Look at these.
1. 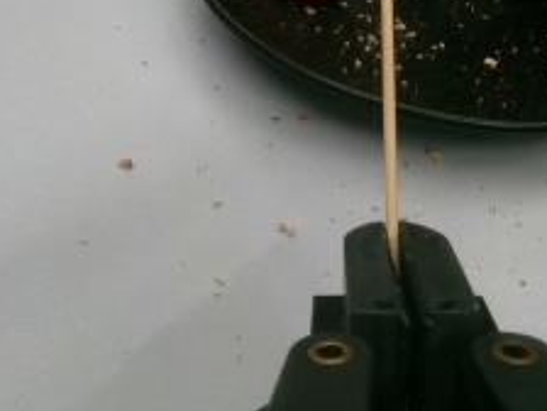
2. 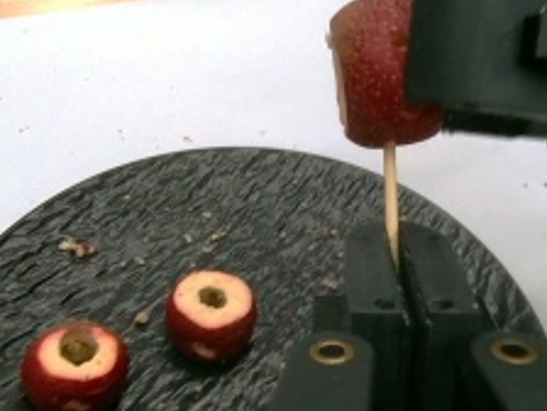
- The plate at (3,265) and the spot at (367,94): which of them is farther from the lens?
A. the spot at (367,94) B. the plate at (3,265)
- B. the plate at (3,265)
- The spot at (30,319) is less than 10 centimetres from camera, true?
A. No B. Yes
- A. No
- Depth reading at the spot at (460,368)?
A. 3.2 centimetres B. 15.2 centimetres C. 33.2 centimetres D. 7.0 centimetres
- D. 7.0 centimetres
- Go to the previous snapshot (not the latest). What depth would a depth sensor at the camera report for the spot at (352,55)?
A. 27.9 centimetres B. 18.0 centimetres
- B. 18.0 centimetres
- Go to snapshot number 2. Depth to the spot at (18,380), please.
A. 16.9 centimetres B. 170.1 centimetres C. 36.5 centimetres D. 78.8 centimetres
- A. 16.9 centimetres
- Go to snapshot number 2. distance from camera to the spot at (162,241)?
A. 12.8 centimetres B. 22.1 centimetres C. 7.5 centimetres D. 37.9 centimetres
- B. 22.1 centimetres
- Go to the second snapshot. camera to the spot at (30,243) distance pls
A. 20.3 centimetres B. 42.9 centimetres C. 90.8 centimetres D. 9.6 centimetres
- A. 20.3 centimetres
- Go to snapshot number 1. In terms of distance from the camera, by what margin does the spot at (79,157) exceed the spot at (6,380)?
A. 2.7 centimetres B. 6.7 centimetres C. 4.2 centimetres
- C. 4.2 centimetres
